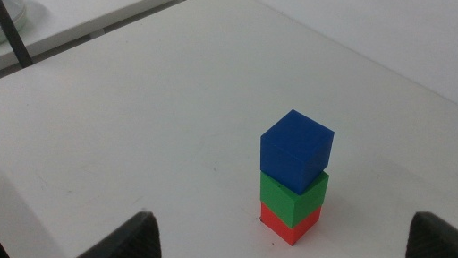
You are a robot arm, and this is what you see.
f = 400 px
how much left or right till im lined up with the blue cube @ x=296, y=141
24 mm to the right.
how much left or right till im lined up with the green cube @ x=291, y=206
21 mm to the right.
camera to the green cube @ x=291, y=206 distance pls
404 mm.
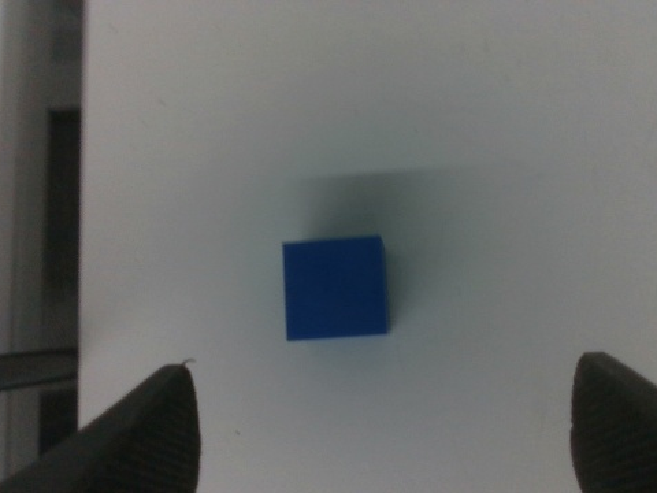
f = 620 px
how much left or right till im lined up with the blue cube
18 mm to the left.
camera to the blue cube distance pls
295 mm.
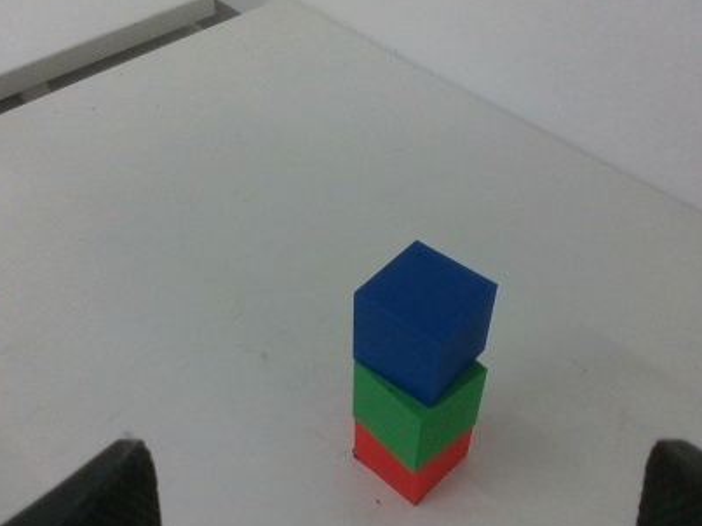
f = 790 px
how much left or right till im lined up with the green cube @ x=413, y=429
21 mm to the right.
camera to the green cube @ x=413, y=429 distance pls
404 mm.
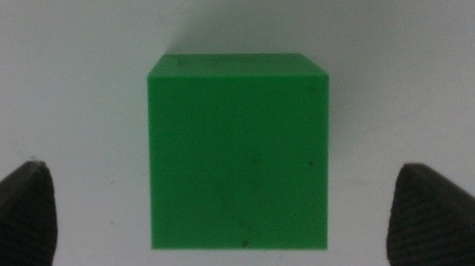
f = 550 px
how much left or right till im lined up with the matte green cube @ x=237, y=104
6 mm to the right.
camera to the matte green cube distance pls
149 mm.
